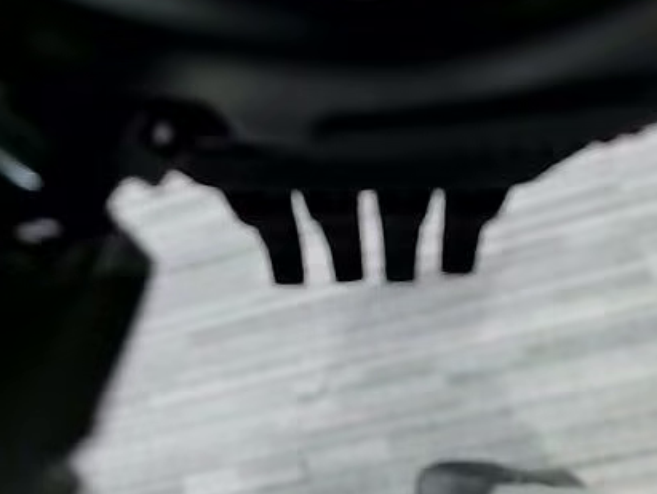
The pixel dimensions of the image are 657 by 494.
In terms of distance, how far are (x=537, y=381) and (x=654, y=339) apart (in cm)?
15.3

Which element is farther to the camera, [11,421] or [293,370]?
[293,370]

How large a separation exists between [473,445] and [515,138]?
0.60 m

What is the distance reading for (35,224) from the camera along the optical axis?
2.82 inches

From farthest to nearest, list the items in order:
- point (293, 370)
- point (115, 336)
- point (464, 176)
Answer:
1. point (293, 370)
2. point (115, 336)
3. point (464, 176)

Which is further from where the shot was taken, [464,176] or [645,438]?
[645,438]

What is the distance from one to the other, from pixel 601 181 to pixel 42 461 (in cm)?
67.6

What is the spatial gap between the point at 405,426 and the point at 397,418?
0.048ft

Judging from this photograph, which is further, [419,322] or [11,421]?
[419,322]

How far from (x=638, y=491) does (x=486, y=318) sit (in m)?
0.27

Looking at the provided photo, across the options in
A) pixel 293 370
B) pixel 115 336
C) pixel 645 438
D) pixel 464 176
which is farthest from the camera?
pixel 293 370

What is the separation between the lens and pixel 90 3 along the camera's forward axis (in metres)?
0.05

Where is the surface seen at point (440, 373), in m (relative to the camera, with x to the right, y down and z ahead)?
(0.148, 0.168, 0.615)

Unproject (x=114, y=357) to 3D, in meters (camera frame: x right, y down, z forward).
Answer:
(-0.040, 0.021, 0.097)

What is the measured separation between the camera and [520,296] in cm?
60.7

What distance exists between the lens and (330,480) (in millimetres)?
628

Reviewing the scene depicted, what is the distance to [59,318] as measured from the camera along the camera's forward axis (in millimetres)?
82

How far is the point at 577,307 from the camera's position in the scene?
1.907ft

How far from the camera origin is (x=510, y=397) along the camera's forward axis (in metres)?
0.58

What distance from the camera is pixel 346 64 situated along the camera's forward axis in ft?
0.17

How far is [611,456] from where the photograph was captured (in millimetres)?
533

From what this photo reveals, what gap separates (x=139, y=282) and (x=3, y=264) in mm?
22

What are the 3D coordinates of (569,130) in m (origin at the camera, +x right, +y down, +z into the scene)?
(0.032, -0.016, 0.062)
